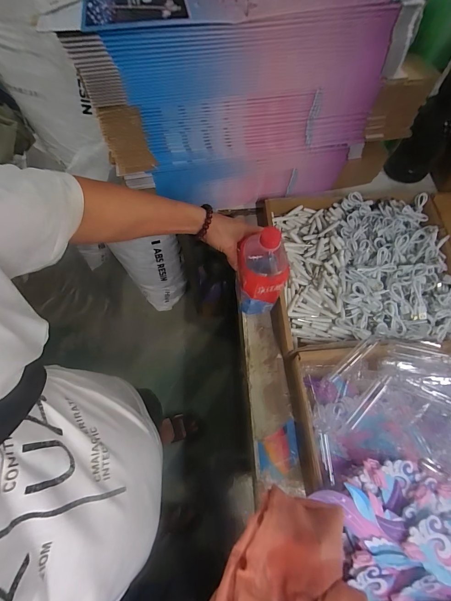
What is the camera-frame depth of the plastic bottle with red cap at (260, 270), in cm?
52.0
